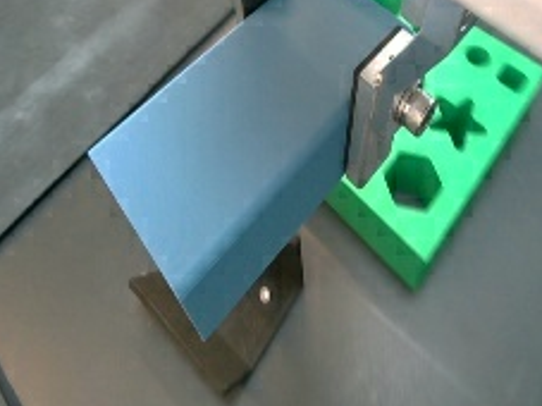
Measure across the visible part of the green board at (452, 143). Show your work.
True size: about 23.2 cm
Opposite edges: (370, 244), (523, 58)
Size in pixels = sqrt((523 - 370)^2 + (244 - 58)^2) = 241 px
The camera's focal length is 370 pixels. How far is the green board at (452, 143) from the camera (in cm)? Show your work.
Distance from the camera = focal length * true size / size in pixels = 370 * 23.2 / 241 = 35.6 cm
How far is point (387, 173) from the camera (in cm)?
36.2
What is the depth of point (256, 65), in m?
0.121
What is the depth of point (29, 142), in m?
0.419
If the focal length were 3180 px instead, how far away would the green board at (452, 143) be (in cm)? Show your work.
Distance from the camera = focal length * true size / size in pixels = 3180 * 23.2 / 241 = 306.1 cm
